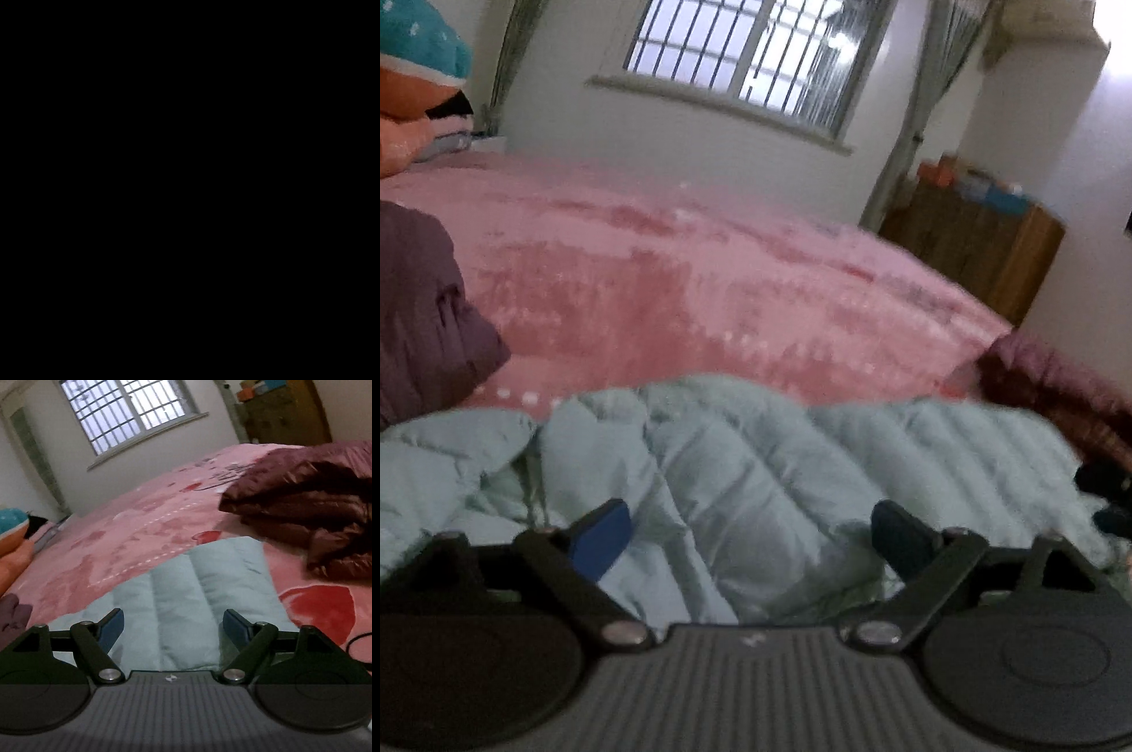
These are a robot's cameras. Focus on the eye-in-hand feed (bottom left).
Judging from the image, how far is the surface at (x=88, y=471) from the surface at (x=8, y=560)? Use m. The straight-line distance between the surface at (x=88, y=471) and the surface at (x=8, y=560) is 1.675 metres.
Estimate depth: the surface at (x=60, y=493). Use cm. The camera sees the surface at (x=60, y=493) at a depth of 216.2 centimetres.
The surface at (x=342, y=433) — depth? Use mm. From the lens, the surface at (x=342, y=433) is about 1101 millimetres away.
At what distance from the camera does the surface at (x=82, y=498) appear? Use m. Measured from the camera, the surface at (x=82, y=498) is 2.294 metres away.
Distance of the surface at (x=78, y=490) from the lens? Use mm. The surface at (x=78, y=490) lies at roughly 2246 millimetres from the camera.
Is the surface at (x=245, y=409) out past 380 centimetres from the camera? no
